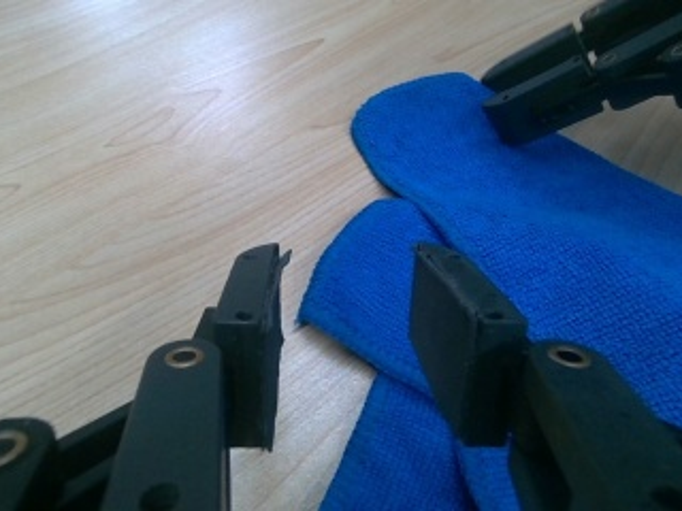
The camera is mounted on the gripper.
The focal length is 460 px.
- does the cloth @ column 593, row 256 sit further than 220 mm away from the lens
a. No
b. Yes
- a
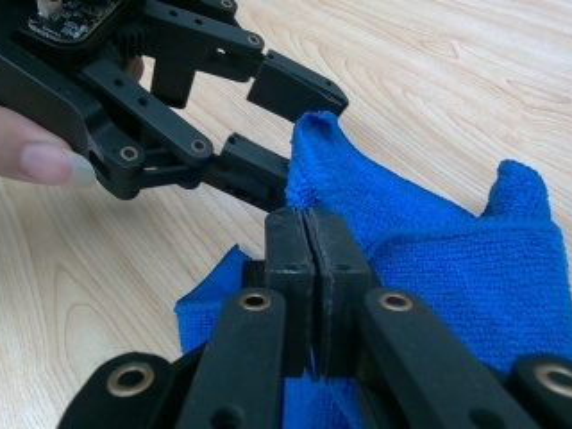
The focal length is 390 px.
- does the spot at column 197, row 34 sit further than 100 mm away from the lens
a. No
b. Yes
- b
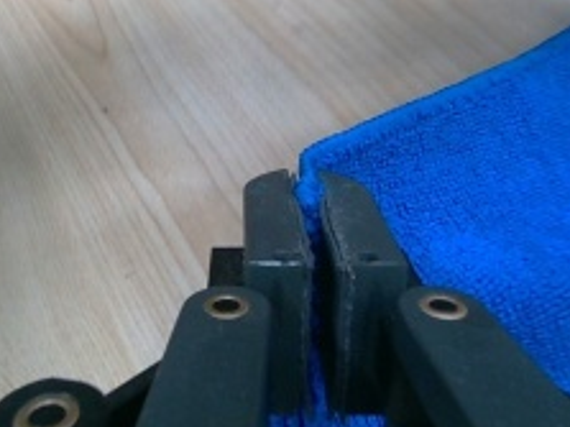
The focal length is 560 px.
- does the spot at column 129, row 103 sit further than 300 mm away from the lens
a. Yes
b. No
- b
